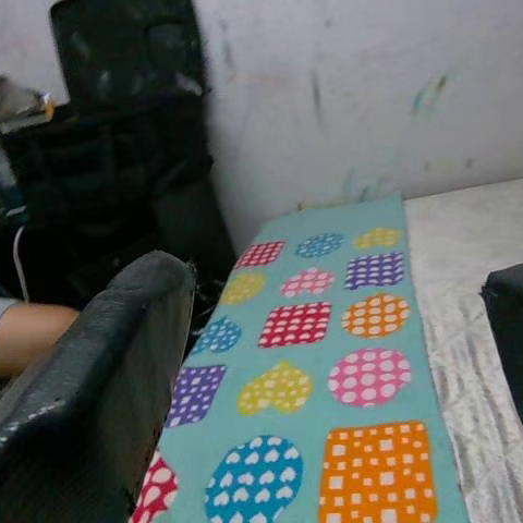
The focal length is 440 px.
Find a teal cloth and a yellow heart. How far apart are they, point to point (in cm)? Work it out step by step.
Teal cloth: pixel (193, 449), depth ≈ 63.3 cm
Yellow heart: pixel (282, 387), depth ≈ 70.4 cm
Offset across the image ≈ 14.3 cm
Depth offset = 70.4 - 63.3 = 7.1 cm
Distance = √(offset across the image² + depth offset²) = √(14.3² + 7.1²) = 16.0 cm
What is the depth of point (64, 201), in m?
1.08
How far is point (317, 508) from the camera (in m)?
0.51
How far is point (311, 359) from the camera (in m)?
0.75
